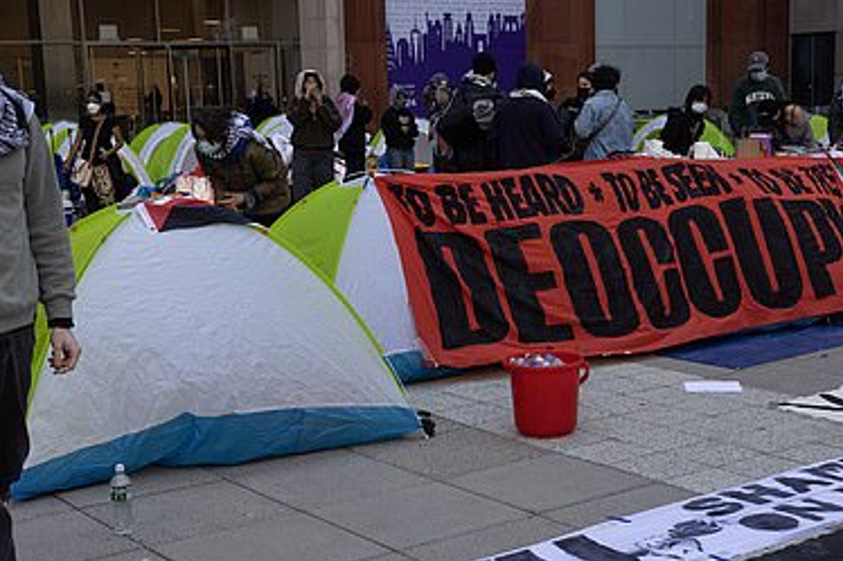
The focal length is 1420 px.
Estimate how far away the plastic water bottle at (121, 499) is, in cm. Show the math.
Opposite edges: (118, 463), (123, 536)
True size ≈ 29.6 cm
Apparent size = sqrt((123 - 118)^2 + (536 - 463)^2) = 73 px
Depth = focal length * true size / apparent size = 1420 * 29.6 / 73 = 575.8 cm
